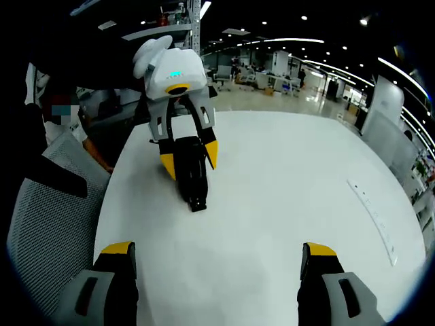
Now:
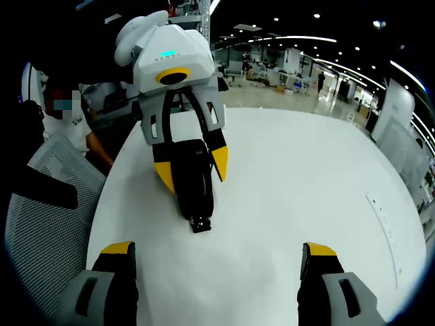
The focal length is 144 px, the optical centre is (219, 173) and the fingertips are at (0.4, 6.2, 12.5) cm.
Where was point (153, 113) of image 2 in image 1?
[159, 115]
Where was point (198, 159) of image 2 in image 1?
[195, 149]
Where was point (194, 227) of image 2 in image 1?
[192, 205]
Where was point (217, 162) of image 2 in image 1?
[210, 153]
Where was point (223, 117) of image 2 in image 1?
[214, 118]
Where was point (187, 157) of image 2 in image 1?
[185, 149]
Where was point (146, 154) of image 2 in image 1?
[145, 155]
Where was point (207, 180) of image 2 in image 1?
[202, 165]
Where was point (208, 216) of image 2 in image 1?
[204, 196]
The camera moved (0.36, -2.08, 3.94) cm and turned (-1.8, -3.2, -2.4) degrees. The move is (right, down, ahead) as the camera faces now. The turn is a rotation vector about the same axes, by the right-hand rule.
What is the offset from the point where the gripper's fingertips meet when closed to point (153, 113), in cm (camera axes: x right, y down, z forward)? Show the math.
In image 1: (159, 115)
Lens distortion: large, but it mostly cancels out here
With the camera's turn undone = (159, 115) rotated by (1.8, 3.2, 2.4) degrees = (170, 109)
Disparity in x = 170 − 153 = 17 px
Pixels from centre = 170 − 219 = -49 px
Depth = (focal length × move right − pixels from centre × move ahead) ÷ disparity = (144 × 0.36 − (-49) × 3.94) ÷ 17 = (51.84 − (-193.06)) ÷ 17 = 244.9 ÷ 17 = 14.4 cm
Right of the camera ≈ -7.6 cm
Down from the camera ≈ -7.0 cm
From the fingertips = (right, down, depth) − fingertips = (-7.6, -7.0, 14.4) − (0.4, 6.2, 12.5) = (-8.0, -13.2, 1.9) cm
Between the fingers? no
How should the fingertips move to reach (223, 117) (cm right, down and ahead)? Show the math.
In image 1: (214, 118)
Lens distortion: small
With the camera's turn undone = (214, 118) rotated by (1.8, 3.2, 2.4) degrees = (224, 113)
Disparity in y = 113 − 117 = -4 px, too small to triangulate
Estimated depth ≈ 15.8 cm
Right of the camera ≈ 0.5 cm
Down from the camera ≈ -6.5 cm
From the fingertips = (right, down, depth) − fingertips = (0.5, -6.5, 15.8) − (0.4, 6.2, 12.5) = (0.1, -12.7, 3.3) cm
Between the fingers? no
